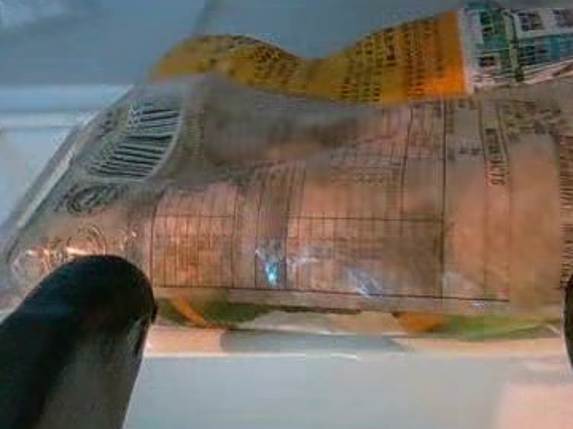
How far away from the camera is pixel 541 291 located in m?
0.11

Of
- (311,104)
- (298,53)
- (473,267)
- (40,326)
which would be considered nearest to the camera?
(40,326)

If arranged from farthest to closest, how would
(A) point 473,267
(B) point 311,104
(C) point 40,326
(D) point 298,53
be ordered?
(D) point 298,53 > (B) point 311,104 > (A) point 473,267 > (C) point 40,326

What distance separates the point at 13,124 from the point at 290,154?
13.1cm

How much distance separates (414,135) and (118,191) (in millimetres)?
61

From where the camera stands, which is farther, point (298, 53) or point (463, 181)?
point (298, 53)

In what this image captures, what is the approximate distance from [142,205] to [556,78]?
96 mm

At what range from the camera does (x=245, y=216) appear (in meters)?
0.12

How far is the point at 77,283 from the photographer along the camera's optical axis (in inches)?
3.37

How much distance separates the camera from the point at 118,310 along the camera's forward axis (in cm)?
8.8

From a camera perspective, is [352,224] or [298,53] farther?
[298,53]

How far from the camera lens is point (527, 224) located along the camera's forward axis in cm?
10.8

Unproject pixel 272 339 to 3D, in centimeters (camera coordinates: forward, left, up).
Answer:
(12.2, 0.3, -2.4)

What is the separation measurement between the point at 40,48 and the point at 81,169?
13.8 cm

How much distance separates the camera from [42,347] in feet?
0.23

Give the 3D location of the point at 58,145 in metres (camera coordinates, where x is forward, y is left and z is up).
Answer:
(0.207, 0.073, 0.022)

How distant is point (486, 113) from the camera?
0.434ft

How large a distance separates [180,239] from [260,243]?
0.01 m

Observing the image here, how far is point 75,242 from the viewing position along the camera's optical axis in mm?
125

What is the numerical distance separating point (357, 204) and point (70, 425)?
2.50 inches

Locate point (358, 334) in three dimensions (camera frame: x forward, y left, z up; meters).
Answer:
(0.116, -0.013, -0.022)

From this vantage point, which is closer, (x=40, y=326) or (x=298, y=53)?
(x=40, y=326)

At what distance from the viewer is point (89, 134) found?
156 mm
